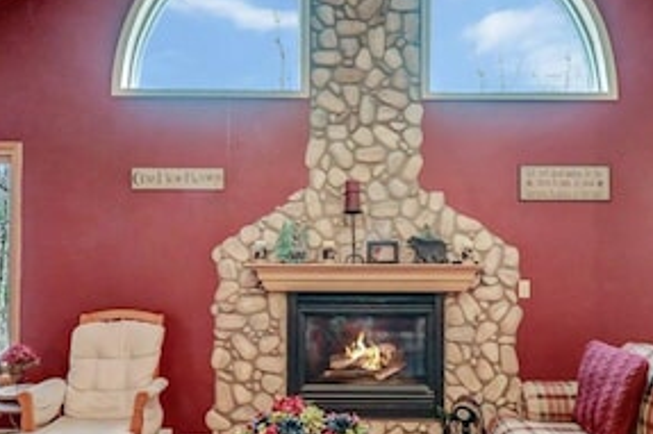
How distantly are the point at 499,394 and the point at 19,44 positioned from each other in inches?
160

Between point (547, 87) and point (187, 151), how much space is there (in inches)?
100

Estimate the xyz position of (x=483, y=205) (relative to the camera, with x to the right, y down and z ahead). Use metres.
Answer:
(1.10, -0.07, 4.59)

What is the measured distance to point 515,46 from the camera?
474cm

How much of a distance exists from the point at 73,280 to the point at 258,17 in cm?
225

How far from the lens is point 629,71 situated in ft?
15.1

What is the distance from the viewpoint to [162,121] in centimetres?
465

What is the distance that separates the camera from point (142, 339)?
14.4ft

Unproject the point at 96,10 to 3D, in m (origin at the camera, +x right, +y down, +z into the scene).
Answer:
(-1.57, -1.42, 4.71)

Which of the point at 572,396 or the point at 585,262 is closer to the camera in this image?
the point at 572,396

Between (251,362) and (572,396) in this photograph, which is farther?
(251,362)

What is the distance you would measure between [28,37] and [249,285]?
2272mm

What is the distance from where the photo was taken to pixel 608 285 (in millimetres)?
4537

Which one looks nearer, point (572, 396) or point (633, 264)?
point (572, 396)

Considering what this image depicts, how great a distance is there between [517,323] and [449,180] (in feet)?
3.60

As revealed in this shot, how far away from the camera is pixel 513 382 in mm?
4508

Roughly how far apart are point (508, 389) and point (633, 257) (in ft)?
4.14

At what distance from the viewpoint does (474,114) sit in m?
4.62

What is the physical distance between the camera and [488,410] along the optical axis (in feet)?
14.8

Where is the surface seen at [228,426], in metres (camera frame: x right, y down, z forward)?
(-0.66, 1.44, 4.56)

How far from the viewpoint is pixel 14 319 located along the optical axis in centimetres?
463
